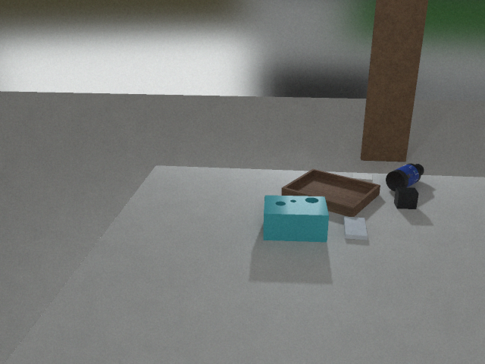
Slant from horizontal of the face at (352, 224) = 0°
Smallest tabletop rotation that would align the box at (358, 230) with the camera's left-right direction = 81°
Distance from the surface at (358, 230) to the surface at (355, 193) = 17.6 centimeters
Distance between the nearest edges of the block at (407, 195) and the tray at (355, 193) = 4.2 centimeters
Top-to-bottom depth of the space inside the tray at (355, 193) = 1.7 centimeters
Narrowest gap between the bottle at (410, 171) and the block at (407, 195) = 4.6 centimeters
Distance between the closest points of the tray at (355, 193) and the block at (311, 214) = 4.9 centimeters
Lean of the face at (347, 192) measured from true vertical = 90°
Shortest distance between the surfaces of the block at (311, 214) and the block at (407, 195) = 17.3 centimeters
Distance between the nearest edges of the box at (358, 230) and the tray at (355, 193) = 1.3 centimeters
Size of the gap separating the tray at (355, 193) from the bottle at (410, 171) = 4.0 centimeters
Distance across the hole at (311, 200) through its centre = 2.6 centimeters
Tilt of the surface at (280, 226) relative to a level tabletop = 90°
